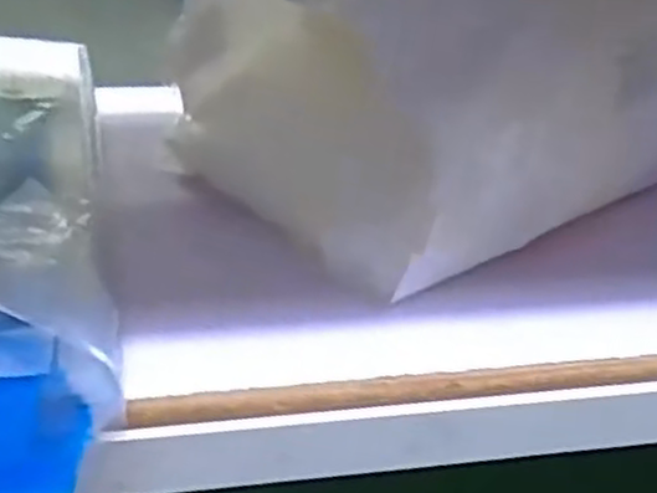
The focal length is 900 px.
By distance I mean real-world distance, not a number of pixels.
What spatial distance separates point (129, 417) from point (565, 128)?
0.245 m

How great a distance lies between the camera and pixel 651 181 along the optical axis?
0.513 meters

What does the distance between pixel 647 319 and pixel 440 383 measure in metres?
0.117

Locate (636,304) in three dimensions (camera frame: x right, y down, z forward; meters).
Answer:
(0.155, 0.029, 0.444)

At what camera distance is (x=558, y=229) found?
472 millimetres

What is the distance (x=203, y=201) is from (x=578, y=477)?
1.408ft

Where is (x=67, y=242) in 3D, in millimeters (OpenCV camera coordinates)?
(-123, -2, 438)

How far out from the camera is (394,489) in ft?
2.299

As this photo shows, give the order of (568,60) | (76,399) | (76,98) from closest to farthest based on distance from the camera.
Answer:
1. (76,399)
2. (568,60)
3. (76,98)

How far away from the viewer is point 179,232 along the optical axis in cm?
46.9

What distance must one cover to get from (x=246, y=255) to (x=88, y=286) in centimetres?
9.8

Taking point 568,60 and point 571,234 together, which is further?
point 571,234

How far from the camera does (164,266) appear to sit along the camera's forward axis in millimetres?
449

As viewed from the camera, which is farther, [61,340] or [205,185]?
[205,185]

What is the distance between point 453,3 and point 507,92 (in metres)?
0.047

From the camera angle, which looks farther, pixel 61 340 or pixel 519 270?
pixel 519 270

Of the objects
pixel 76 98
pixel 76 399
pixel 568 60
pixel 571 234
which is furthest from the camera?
pixel 76 98

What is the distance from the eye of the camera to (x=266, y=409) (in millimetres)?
396

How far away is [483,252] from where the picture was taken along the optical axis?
44.1 cm

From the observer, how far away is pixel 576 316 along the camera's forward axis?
43.5 cm

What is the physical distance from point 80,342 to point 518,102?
0.220 meters

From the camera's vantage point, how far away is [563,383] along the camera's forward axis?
40.8 cm

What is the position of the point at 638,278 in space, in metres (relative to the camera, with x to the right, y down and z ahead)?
(0.161, 0.017, 0.456)
